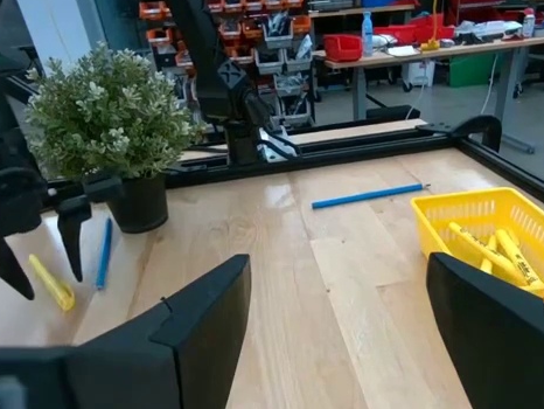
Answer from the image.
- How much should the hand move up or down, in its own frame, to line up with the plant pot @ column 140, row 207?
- Down: 11.4 centimeters
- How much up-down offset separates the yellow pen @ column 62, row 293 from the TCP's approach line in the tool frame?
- Down: 16.7 centimeters
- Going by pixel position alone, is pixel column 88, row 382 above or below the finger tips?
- Below
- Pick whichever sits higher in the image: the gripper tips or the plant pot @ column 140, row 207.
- The plant pot @ column 140, row 207
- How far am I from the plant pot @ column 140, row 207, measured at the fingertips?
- ~41.8 centimeters
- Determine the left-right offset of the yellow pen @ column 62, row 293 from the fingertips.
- Left: 25.8 centimeters
